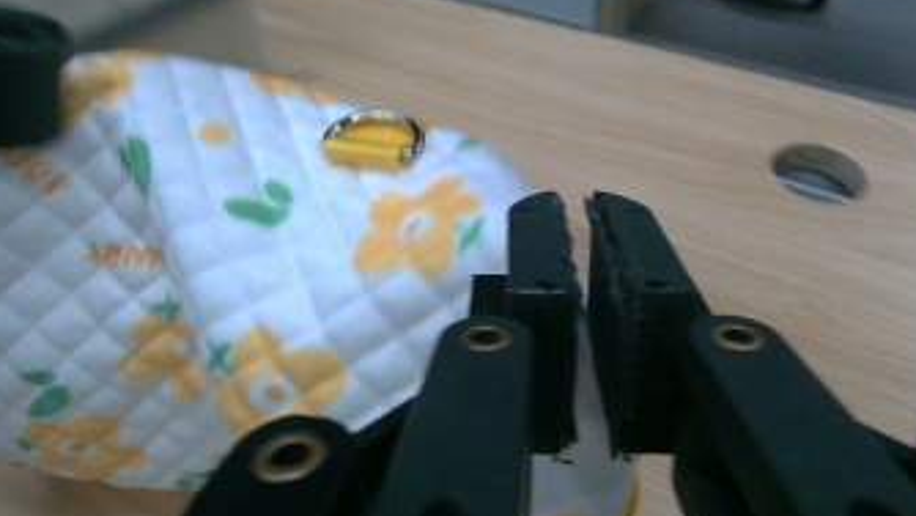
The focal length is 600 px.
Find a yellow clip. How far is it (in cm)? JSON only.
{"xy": [377, 138], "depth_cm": 14.0}
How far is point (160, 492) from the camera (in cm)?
20.7
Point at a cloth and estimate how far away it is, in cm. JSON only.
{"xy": [207, 281], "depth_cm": 10.0}
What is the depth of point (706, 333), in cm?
7.0
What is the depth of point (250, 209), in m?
0.114
